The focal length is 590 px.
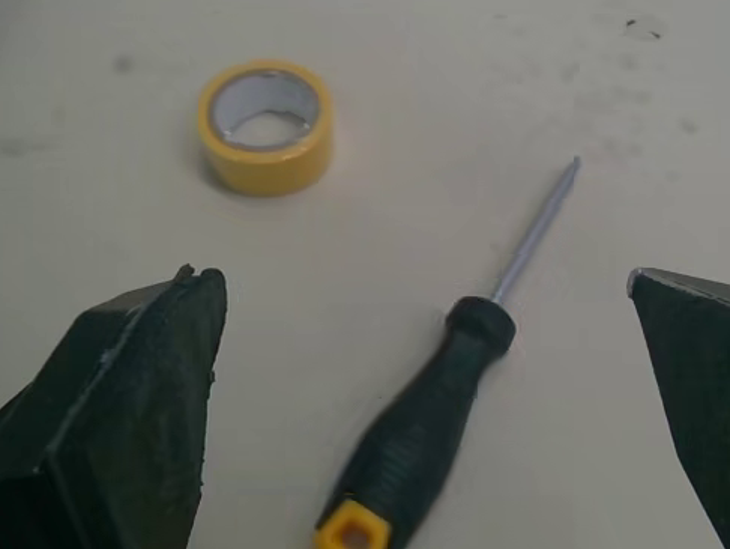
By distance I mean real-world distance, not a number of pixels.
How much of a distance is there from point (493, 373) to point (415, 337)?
0.03m

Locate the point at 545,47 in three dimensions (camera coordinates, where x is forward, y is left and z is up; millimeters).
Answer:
(255, -79, 99)

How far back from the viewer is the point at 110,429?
6.1 cm

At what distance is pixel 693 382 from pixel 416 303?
4.41 inches

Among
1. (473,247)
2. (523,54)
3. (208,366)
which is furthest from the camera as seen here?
(523,54)

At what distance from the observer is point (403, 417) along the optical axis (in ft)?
0.52

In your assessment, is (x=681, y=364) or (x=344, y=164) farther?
(x=344, y=164)

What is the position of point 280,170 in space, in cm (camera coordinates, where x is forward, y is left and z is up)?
(20.2, 2.9, 3.5)

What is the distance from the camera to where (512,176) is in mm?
217

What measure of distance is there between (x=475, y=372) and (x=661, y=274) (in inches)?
3.25

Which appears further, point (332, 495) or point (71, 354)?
point (332, 495)

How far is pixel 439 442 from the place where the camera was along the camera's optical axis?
0.16m

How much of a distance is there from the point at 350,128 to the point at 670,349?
0.16 meters

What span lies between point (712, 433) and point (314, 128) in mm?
162

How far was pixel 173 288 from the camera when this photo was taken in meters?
0.08

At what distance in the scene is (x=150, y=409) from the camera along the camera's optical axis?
0.07 metres

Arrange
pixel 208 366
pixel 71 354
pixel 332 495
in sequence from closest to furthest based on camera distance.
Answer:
pixel 71 354 → pixel 208 366 → pixel 332 495

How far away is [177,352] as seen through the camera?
3.04 inches

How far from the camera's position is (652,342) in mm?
91

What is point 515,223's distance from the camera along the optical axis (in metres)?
0.20

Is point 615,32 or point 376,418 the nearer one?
point 376,418

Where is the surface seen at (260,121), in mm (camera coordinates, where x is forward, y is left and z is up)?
(227, 40, 58)

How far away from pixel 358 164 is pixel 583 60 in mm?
114
